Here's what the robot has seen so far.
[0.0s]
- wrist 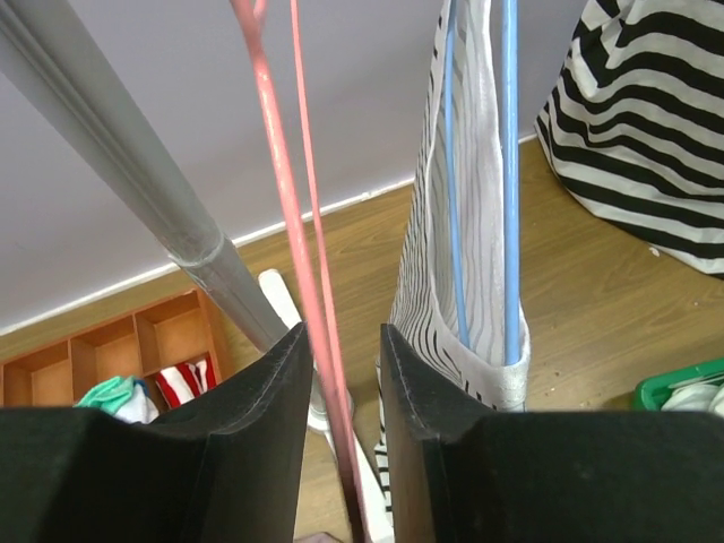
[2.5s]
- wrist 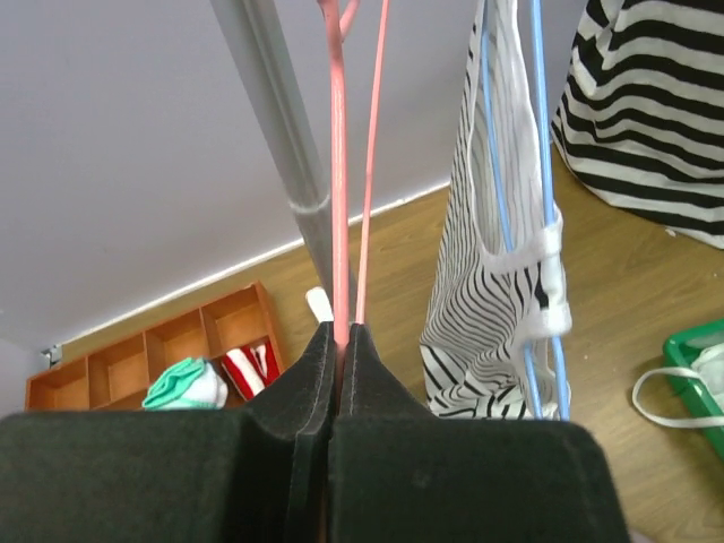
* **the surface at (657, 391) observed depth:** 50 cm
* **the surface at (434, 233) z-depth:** 66 cm
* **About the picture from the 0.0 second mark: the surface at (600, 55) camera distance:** 40 cm
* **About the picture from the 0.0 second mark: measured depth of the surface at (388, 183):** 63 cm
